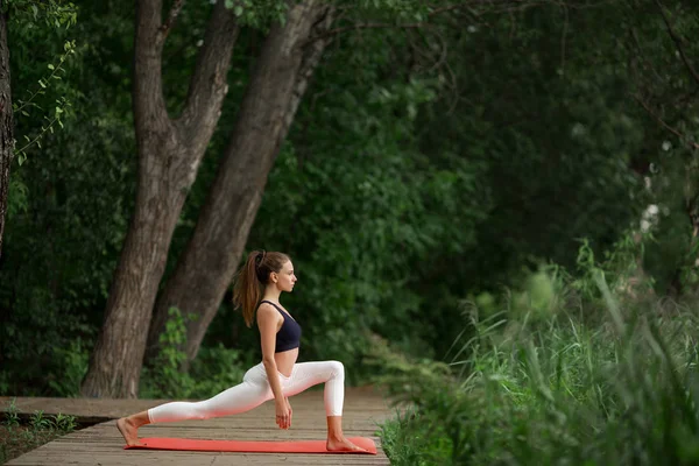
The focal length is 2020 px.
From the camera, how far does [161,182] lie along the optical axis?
1878cm

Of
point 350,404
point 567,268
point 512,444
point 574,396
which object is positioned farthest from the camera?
point 567,268

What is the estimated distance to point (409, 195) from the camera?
26.4m

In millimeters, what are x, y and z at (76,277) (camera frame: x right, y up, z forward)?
(-2920, -479, 21538)

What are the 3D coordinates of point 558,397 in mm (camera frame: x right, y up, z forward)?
(892, -703, 8593)

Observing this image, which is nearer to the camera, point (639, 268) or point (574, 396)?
point (574, 396)

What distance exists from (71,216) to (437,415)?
42.5ft

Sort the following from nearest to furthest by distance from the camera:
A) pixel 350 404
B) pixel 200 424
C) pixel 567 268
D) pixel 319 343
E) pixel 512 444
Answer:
pixel 512 444
pixel 200 424
pixel 350 404
pixel 319 343
pixel 567 268

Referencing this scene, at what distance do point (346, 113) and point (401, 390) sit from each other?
1688 cm

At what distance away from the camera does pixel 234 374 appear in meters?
22.8

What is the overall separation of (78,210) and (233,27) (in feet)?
9.61

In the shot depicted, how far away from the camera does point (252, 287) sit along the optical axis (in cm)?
1158

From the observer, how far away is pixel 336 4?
20.6m

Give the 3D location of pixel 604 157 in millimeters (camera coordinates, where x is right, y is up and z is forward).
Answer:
(3858, 1139, 30543)

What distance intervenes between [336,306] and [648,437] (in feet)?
59.7

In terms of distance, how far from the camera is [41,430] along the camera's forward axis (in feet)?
42.9

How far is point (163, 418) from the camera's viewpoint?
11.4m

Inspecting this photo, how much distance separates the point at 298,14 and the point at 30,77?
3.00 meters

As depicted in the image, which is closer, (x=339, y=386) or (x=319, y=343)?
(x=339, y=386)

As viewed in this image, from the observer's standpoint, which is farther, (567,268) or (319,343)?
(567,268)

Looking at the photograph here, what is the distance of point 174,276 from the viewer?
68.2ft

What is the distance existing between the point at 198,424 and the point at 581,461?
22.5 ft

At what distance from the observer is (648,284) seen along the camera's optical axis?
16.9m
